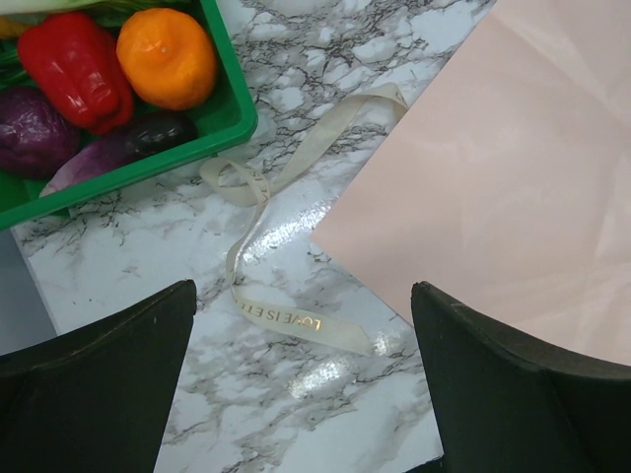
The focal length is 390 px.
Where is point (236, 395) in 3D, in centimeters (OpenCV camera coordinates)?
(-7.6, 14.4, 35.8)

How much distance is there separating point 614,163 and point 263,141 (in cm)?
32.3

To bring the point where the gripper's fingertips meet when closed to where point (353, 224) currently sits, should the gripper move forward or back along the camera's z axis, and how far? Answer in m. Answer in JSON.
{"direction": "forward", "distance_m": 0.206}

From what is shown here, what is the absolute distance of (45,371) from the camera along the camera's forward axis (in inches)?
2.69

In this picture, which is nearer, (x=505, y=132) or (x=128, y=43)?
(x=128, y=43)

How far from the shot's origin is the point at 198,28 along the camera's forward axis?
31.0 cm

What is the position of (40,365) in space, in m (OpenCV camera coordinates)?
(-0.052, 0.023, 0.071)

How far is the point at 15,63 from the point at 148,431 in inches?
14.89

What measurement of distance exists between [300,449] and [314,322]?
12.0cm

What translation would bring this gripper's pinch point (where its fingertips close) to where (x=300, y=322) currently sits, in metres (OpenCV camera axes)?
(-0.010, 0.055, 0.201)

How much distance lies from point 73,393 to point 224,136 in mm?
251

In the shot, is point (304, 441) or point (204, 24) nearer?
point (204, 24)

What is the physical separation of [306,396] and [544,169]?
0.302 metres

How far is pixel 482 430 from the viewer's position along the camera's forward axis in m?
0.087

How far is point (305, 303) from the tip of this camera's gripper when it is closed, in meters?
0.211

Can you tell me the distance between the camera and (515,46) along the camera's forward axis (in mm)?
352

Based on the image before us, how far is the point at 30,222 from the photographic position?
1.200 ft

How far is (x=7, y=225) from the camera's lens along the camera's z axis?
30.3 cm

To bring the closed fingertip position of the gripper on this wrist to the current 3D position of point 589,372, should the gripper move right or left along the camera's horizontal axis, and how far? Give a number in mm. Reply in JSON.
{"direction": "right", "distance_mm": 50}

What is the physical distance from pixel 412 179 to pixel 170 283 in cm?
24.5

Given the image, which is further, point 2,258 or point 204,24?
point 2,258

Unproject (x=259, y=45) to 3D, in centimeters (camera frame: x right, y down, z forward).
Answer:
(-5.5, -18.4, 36.1)

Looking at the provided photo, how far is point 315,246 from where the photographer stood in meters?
0.357

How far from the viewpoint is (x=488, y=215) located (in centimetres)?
35.2

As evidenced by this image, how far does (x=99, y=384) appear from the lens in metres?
0.085
